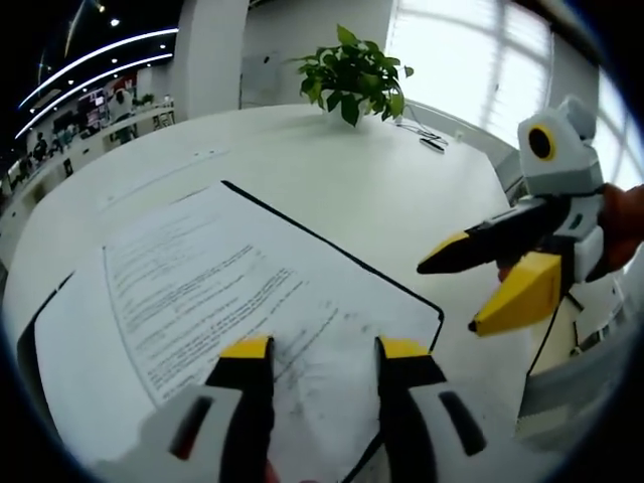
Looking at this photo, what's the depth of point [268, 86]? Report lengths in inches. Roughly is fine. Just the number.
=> 94
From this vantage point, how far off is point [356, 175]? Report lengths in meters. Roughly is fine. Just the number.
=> 0.34
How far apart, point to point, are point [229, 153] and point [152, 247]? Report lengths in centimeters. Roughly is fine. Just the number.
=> 27
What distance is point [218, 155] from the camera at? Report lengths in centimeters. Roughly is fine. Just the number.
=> 35
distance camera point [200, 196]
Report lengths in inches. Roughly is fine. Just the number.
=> 9
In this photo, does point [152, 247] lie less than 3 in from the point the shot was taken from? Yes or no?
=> no
